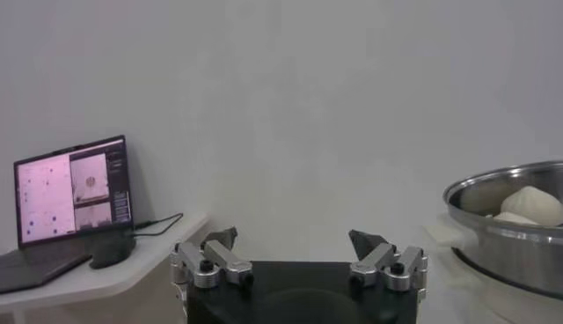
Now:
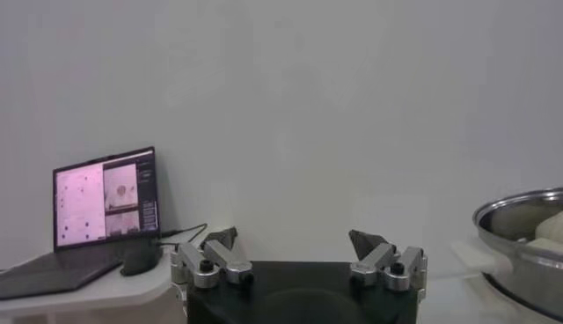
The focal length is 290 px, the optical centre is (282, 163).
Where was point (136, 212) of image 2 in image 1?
[108, 204]
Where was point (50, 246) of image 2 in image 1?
[15, 243]
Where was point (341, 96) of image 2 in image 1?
[316, 80]
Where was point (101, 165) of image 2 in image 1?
[67, 155]
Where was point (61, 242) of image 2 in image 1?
[26, 238]
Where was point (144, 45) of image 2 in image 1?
[109, 27]
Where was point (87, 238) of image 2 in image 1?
[55, 232]
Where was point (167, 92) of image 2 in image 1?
[136, 78]
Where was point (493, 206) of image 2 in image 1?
[463, 184]
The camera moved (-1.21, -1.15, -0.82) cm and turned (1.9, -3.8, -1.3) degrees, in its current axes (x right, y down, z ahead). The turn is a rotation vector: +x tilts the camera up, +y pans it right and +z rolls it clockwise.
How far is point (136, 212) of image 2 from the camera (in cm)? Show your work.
In image 1: (108, 204)
Lens distortion: small
Corrected for the turn = (108, 204) rotated by (-1.9, 3.8, 1.3) degrees = (131, 209)
Shift in x = 131 - 136 = -5 px, too small to triangulate
Depth by eye ~ 79.2 cm
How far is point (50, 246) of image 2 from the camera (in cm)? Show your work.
In image 1: (15, 243)
Lens distortion: small
Corrected for the turn = (15, 243) rotated by (-1.9, 3.8, 1.3) degrees = (45, 243)
Shift in x = 45 - 50 = -5 px, too small to triangulate
Depth by eye ~ 94.9 cm
